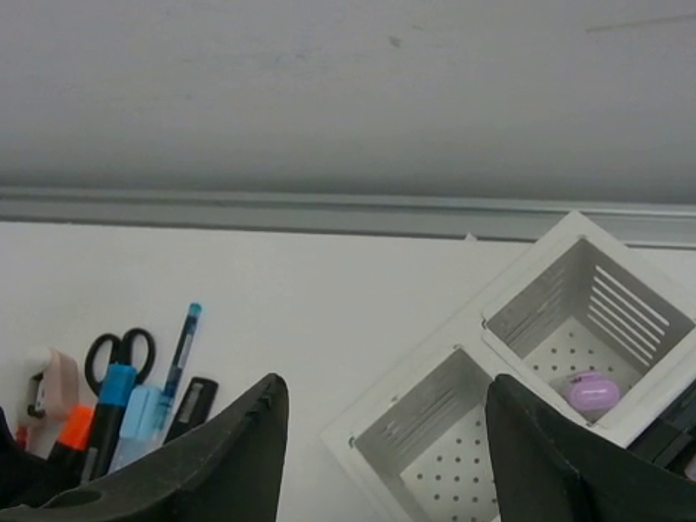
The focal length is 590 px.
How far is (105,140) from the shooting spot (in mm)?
617

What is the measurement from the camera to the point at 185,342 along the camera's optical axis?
1.640ft

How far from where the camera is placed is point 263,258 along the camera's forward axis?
1.739ft

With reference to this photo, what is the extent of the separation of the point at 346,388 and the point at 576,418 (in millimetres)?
212

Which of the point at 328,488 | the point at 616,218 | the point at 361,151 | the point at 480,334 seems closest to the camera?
the point at 480,334

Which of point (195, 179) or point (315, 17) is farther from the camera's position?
point (195, 179)

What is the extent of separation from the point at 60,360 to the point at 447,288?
0.333 metres

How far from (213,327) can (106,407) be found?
104 mm

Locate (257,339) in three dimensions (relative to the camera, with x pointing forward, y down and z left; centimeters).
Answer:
(49.0, 6.5, 7.5)

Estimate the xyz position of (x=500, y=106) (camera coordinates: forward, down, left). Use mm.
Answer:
(448, -118, -117)

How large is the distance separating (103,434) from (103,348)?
9.1cm

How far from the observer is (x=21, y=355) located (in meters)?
0.554

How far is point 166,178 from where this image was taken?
25.40 inches

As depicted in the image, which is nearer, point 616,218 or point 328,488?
point 328,488

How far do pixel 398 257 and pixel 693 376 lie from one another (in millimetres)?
266

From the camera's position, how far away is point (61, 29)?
0.500 meters

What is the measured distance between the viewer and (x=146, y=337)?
0.516 metres

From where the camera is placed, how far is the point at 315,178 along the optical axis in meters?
0.580

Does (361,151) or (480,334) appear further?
(361,151)

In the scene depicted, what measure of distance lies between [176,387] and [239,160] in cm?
22.9

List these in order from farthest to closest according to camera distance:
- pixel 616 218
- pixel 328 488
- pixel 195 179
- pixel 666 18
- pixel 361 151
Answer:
pixel 195 179
pixel 361 151
pixel 616 218
pixel 328 488
pixel 666 18

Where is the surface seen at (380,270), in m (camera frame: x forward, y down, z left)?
(0.489, 0.008, -0.028)

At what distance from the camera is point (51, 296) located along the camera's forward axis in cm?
58.0
